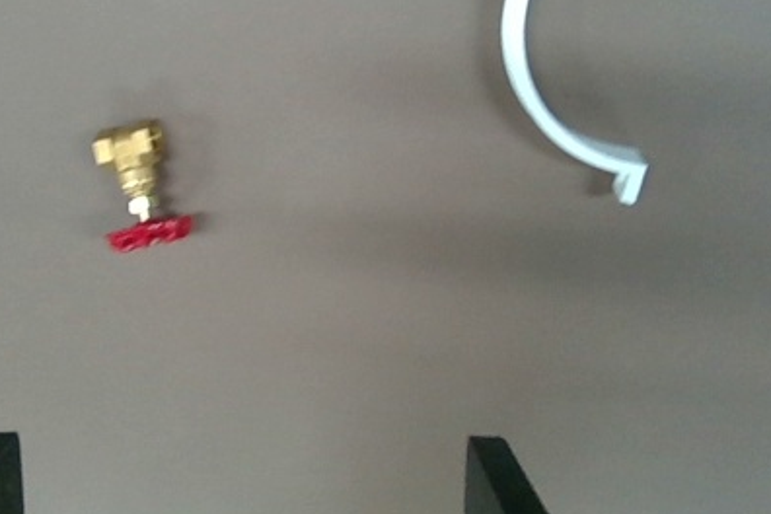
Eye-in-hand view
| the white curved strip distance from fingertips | 33 cm |
